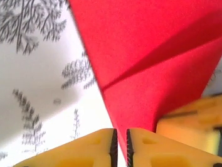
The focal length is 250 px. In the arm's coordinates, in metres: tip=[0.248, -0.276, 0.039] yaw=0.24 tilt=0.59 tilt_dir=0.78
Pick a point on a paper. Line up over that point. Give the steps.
Paper: at (147, 5)
Spot straight below the gripper: (93, 114)
Error right in the picture ≈ 0.029 m
Error up in the picture ≈ 0.051 m
Picture right, in the arm's axes = (cos(yaw), sin(yaw)) = (cos(0.24), sin(0.24)) = (0.971, 0.238)
Picture up, in the arm's axes = (-sin(yaw), cos(yaw)) = (-0.238, 0.971)
Move = error right × picture right + error up × picture up = 0.029 × (0.971, 0.238) + 0.051 × (-0.238, 0.971) = (0.016, 0.056) m
New position = tip + move = (0.248, -0.276) + (0.016, 0.056) = (0.264, -0.220) m
Distance to move = √(0.016² + 0.056²) = 0.058 m
Lined up before the move (within 0.02 m)? 0.058 ≥ 0.02, so no
